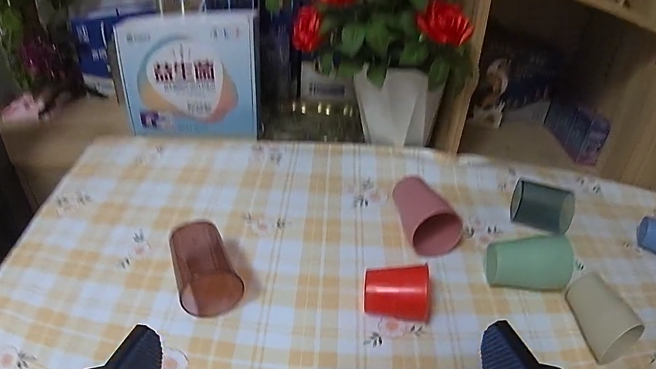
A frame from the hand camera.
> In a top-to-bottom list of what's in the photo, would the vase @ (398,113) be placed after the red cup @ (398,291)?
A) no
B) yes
A
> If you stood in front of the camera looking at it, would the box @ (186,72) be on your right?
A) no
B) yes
B
